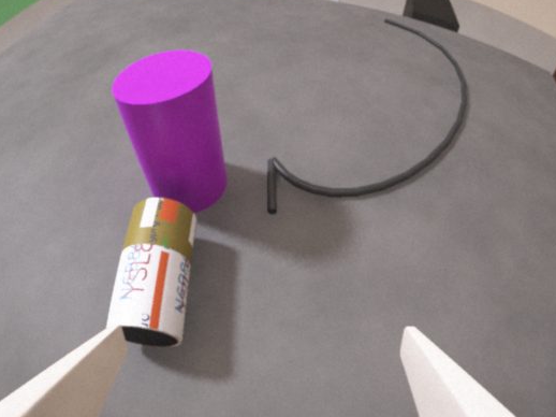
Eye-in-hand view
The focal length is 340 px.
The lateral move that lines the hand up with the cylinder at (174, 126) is 1.6 in to the left.
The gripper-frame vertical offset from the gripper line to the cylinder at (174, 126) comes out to 2.4 in up.
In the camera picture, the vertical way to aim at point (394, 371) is down.
